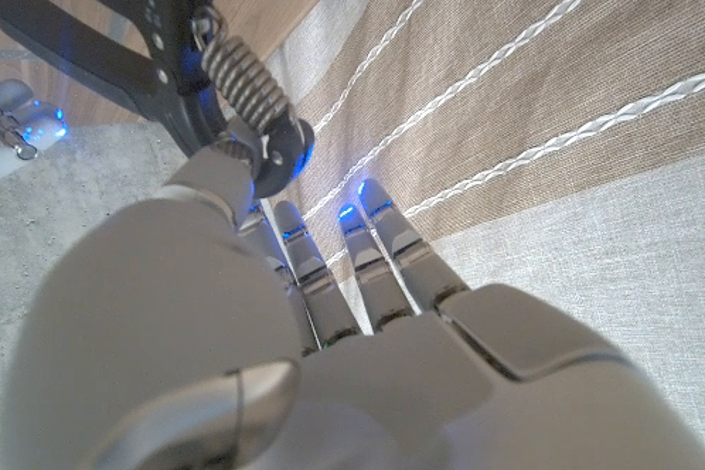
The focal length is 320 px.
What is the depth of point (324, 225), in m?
0.665
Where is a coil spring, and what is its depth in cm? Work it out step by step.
Pixel: (239, 74)
Edges: (217, 87), (255, 55)
Size in the image = sqrt((255 - 217)**2 + (87 - 55)**2) = 50 px
True size ~ 1.5 cm
Distance = focal length * true size / size in the image = 320 * 1.5 / 50 = 9.6 cm
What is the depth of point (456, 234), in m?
0.452
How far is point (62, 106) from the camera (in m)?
0.516
